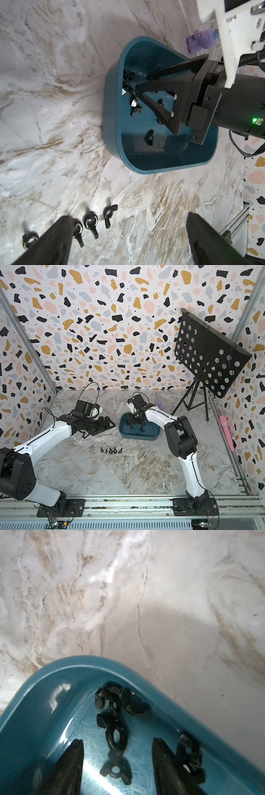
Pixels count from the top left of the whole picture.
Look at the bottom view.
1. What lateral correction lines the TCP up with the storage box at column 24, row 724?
2.3 in to the left
